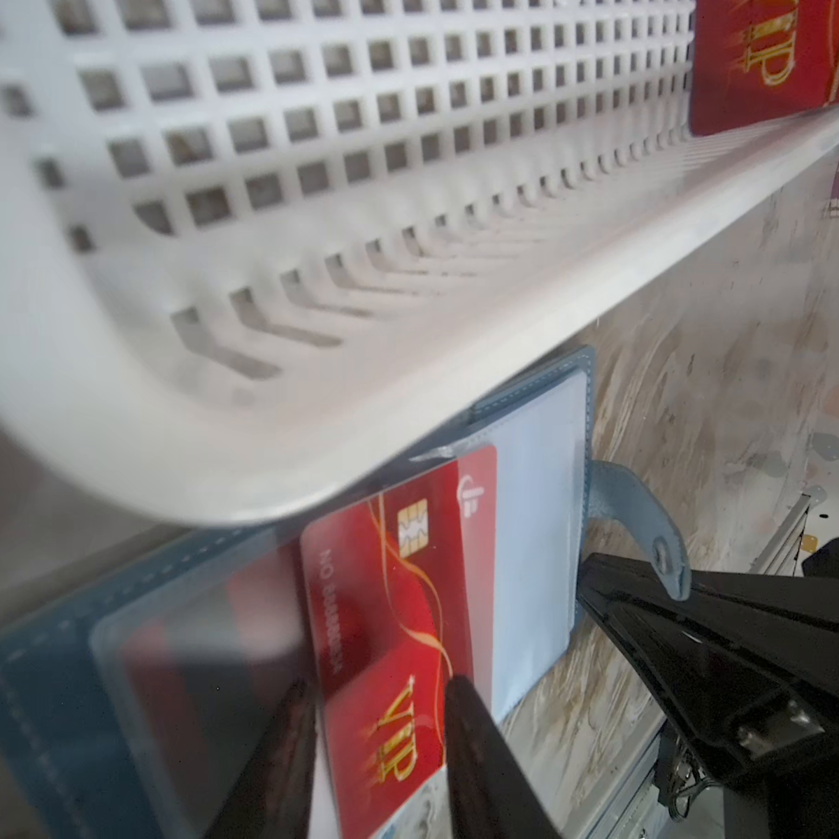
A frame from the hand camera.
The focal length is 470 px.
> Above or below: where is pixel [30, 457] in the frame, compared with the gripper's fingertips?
Above
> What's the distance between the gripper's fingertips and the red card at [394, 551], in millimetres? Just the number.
30
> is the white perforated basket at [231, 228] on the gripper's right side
No
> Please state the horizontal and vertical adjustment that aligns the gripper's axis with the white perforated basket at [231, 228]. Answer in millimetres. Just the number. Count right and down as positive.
-22, -82
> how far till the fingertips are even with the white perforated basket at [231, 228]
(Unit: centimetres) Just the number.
1.7
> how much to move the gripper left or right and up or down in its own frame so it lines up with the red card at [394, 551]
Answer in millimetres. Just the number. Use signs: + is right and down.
4, -23
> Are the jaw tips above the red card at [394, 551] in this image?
No
